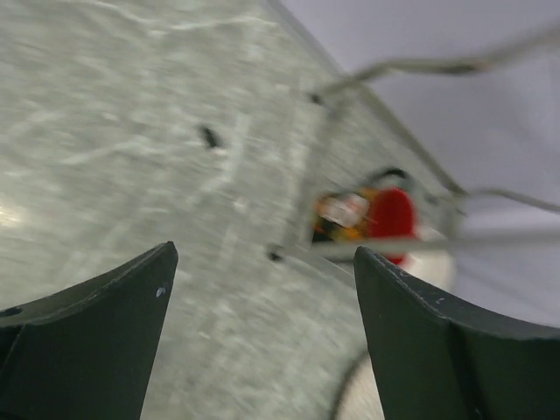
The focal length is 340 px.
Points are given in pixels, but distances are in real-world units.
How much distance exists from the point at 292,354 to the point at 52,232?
329 millimetres

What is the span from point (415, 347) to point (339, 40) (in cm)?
56.7

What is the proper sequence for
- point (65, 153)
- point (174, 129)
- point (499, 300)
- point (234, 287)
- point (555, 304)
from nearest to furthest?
point (65, 153), point (174, 129), point (234, 287), point (555, 304), point (499, 300)

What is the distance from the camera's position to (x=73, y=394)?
77 millimetres

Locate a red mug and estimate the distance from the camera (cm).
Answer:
(394,214), 46.6 cm

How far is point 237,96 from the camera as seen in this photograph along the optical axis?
460 mm

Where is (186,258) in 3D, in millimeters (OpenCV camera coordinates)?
(-104, 52, 387)

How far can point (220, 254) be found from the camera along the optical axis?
0.417 m

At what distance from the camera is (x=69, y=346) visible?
0.243 ft

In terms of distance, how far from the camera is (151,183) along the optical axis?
1.218 ft

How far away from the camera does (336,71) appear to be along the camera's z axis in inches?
23.56

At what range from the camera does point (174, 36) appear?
409mm

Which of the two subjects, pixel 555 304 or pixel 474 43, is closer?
pixel 474 43

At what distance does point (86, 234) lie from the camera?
12.77 inches

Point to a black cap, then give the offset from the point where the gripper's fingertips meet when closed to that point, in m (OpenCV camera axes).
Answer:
[210, 136], offset (-0.079, -0.111, 0.276)

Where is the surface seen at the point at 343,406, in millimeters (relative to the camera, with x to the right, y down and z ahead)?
(97, 290, 507)

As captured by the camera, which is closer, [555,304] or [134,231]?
[134,231]

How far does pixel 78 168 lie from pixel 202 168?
0.133 meters

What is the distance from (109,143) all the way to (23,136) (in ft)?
0.236
